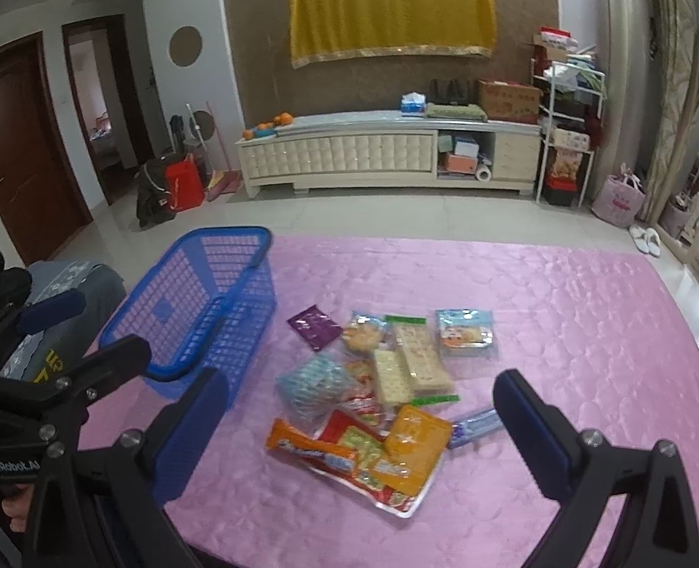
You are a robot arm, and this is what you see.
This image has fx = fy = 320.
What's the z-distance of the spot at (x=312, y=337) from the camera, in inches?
The depth is 17.0 in.
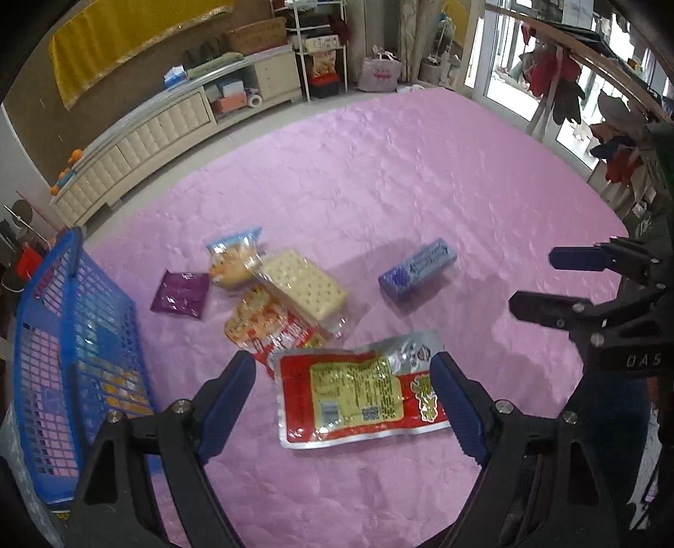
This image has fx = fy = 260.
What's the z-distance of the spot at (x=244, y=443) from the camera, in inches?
The depth is 6.8 in.
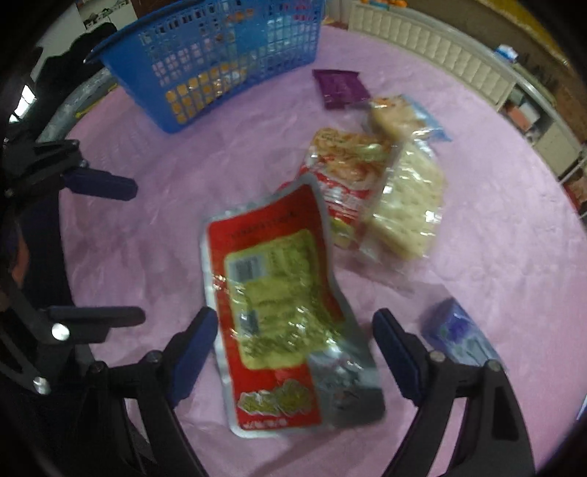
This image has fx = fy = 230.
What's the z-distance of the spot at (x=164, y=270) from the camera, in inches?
The depth is 5.3 in.
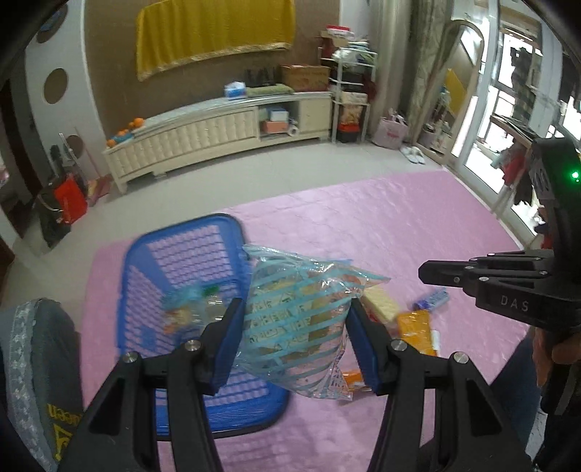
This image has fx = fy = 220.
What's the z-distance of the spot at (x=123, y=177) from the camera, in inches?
The depth is 45.7 in.
